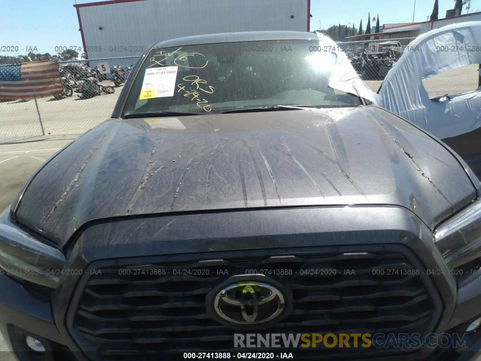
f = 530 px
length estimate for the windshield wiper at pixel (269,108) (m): 0.45
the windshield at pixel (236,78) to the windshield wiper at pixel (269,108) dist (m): 0.29
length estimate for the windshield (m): 1.13
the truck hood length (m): 1.53
